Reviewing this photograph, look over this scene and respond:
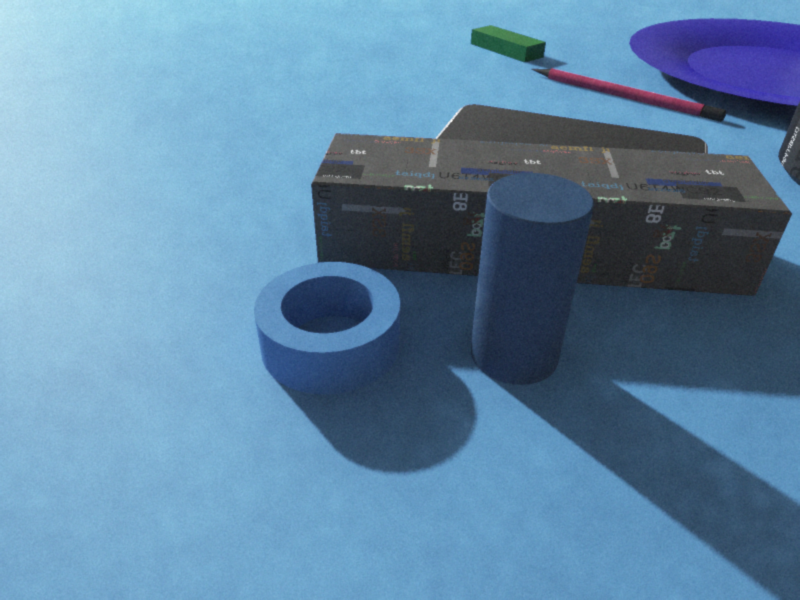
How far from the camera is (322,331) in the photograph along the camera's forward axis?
0.763 ft

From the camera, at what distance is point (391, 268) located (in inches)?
10.35

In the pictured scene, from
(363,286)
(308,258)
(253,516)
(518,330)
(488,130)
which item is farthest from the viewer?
(488,130)

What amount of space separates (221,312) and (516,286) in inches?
4.60

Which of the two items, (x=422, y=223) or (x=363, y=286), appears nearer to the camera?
(x=363, y=286)

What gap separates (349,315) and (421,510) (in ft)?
0.285

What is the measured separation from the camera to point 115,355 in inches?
8.71

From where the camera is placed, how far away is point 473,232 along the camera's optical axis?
0.248 m

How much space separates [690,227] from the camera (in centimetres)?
23.6

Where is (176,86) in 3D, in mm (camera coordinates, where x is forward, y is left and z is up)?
(437, 156, 149)

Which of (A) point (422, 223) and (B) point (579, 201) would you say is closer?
(B) point (579, 201)

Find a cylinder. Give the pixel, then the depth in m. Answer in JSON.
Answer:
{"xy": [528, 274], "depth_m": 0.184}

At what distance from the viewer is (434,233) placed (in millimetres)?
250

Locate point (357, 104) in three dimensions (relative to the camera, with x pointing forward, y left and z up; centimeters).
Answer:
(41.3, 2.8, 12.9)

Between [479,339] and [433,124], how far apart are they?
215 millimetres

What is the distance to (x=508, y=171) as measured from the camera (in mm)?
251

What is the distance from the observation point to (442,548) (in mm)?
165

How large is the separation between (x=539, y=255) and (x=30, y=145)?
1.042 ft
